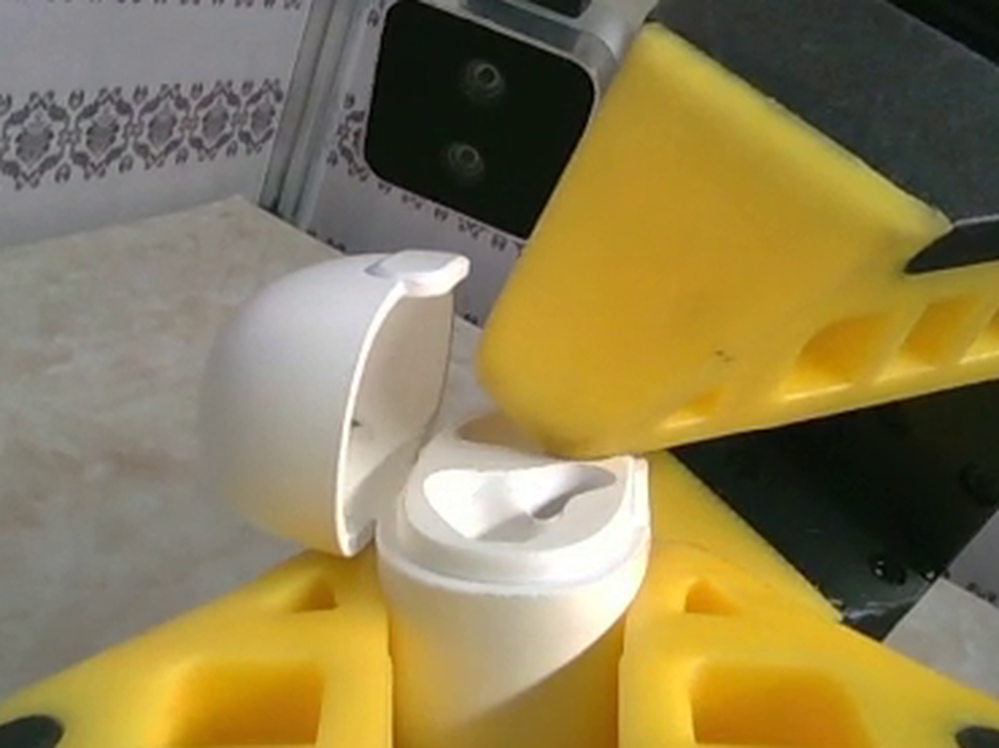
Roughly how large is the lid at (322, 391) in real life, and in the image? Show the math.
True size ≈ 2.3 cm
Edge pixels: (293, 539), (349, 259)
Apparent size = √((349 - 293)² + (539 - 259)²) = 286 px
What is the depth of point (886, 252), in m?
0.088
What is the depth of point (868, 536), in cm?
16.2
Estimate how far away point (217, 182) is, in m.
0.903
